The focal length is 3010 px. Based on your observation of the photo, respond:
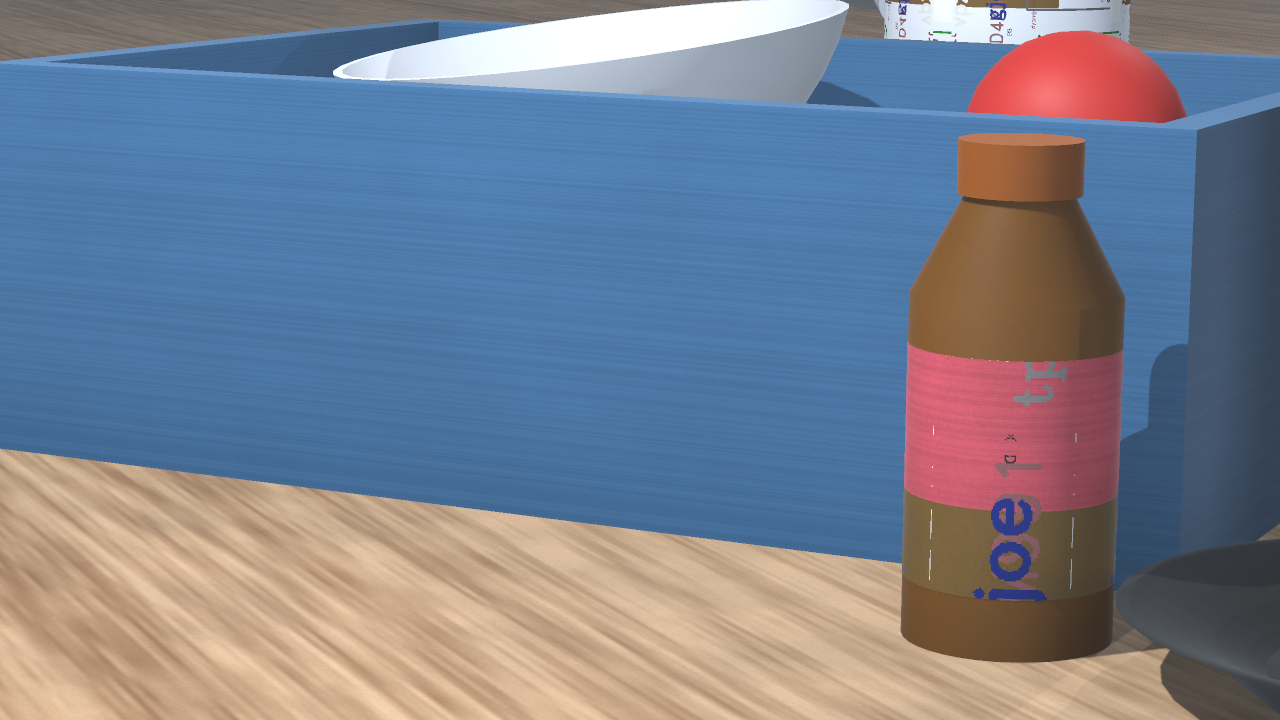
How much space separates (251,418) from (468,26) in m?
0.276

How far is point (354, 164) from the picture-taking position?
0.863 meters

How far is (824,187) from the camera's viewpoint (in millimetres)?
797

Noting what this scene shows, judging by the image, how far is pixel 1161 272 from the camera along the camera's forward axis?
2.487 ft

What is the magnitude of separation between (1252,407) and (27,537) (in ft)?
1.101

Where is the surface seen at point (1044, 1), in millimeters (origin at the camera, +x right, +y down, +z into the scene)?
(140, -125, 1046)

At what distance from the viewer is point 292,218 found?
876 millimetres

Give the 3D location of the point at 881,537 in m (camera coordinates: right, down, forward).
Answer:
(0.065, 0.047, 0.805)

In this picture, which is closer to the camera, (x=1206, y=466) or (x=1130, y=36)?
(x=1206, y=466)

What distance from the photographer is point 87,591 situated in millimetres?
766

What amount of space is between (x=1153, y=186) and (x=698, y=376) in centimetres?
14.0

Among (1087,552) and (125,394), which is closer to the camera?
(1087,552)

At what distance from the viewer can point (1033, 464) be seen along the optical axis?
70.0cm

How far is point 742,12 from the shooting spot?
102.8 cm

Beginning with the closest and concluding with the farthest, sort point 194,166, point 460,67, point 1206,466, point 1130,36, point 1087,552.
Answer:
point 1087,552 → point 1206,466 → point 194,166 → point 460,67 → point 1130,36

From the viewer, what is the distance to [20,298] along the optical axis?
926 mm

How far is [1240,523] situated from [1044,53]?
0.545ft
